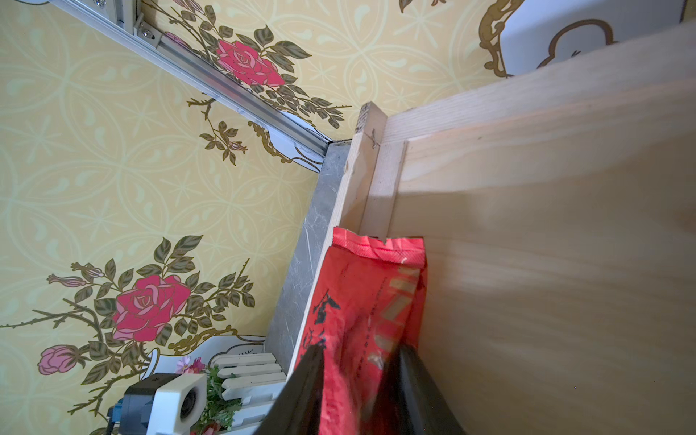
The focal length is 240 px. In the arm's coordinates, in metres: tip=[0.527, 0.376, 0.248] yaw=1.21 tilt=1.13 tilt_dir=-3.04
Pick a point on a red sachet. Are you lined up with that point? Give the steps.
Red sachet: pixel (368, 299)
Where the gripper would land if lowered straight down: (357, 358)
Error right in the image: about 0.007 m
Error up in the image: about 0.020 m
Image right, in the arm's axes = (cos(yaw), sin(yaw)) = (cos(1.21), sin(1.21)) = (0.353, 0.936)
Image up, in the arm's axes = (-sin(yaw), cos(yaw)) = (-0.936, 0.353)
Move = error right * image right + error up * image up = 0.007 * (0.353, 0.936) + 0.020 * (-0.936, 0.353) = (-0.016, 0.014) m
New position = tip + move = (0.527, 0.376) + (-0.016, 0.014) = (0.511, 0.390) m
Distance to move = sqrt((-0.016)^2 + 0.014^2) = 0.021 m
Lined up (within 0.02 m)? 0.021 >= 0.02, so no
